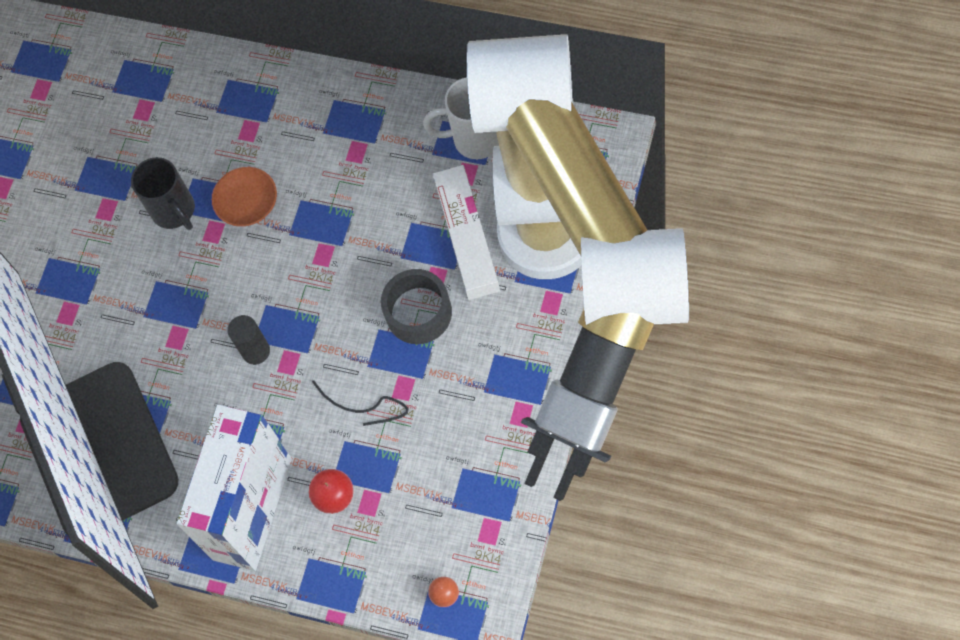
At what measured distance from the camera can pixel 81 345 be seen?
2.475m

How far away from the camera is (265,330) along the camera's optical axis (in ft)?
8.054

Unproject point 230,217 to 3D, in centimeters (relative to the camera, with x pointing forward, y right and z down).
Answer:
(251.8, -36.1, -14.8)

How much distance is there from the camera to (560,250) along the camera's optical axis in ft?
7.929

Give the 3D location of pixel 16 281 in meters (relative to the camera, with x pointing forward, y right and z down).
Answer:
(2.387, -0.636, -0.053)

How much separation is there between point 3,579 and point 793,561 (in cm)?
140.0

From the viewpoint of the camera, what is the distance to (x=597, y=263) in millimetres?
1907

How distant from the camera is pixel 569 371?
195.2cm

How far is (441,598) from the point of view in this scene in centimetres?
225.0

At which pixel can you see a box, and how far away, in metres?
(466, 232), 2.441 metres

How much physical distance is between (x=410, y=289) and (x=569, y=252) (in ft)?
0.759

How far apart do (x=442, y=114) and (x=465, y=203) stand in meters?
0.129

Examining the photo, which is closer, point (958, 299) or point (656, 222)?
point (656, 222)

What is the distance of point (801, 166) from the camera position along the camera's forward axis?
3.264 m

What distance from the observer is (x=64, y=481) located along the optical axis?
202.8cm

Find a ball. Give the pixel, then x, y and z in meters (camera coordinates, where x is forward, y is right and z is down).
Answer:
(443, 591), at (2.250, -0.047, 0.351)

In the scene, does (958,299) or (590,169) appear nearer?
(590,169)

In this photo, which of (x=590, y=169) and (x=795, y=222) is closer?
(x=590, y=169)

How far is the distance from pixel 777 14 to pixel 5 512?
1.803 m
